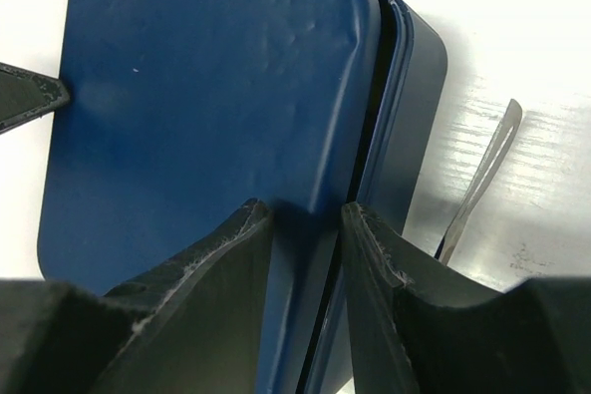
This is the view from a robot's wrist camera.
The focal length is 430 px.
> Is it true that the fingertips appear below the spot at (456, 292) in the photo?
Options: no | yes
no
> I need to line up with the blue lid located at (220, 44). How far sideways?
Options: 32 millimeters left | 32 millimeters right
32 millimeters left
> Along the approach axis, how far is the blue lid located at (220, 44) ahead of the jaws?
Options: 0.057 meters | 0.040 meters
0.057 meters
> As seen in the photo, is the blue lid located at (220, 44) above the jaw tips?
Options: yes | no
yes
